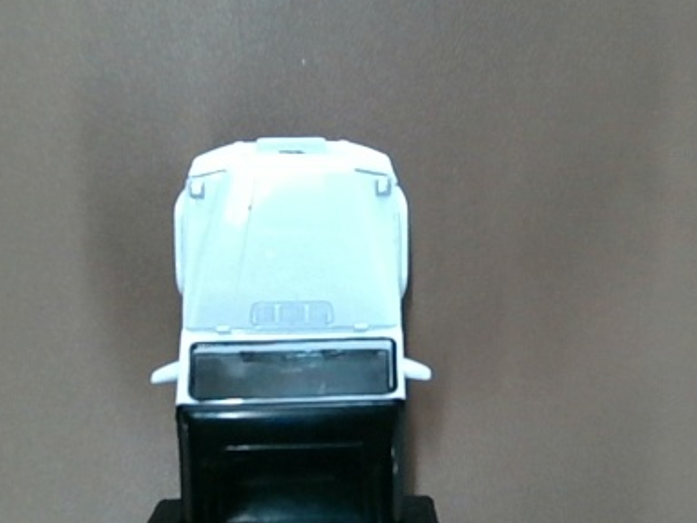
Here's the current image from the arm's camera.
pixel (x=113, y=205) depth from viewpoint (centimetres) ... 17.1
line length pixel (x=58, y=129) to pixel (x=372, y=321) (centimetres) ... 9.0
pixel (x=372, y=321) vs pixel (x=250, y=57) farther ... pixel (x=250, y=57)
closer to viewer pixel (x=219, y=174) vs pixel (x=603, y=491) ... pixel (x=219, y=174)
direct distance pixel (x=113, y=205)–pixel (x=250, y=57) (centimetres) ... 4.9
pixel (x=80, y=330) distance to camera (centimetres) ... 17.3
